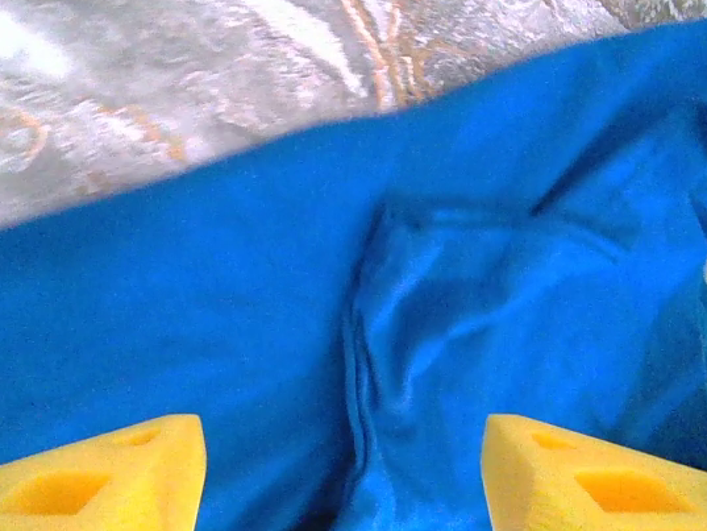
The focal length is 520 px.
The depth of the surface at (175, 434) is 81 mm.
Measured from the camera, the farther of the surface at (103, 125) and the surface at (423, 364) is the surface at (423, 364).
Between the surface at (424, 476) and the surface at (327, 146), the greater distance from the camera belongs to the surface at (424, 476).
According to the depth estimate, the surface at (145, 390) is 143 mm from the camera.
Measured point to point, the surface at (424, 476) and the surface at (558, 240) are 102 mm apart.
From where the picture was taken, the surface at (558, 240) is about 201 mm away.
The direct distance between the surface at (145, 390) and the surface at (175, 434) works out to 70 mm.
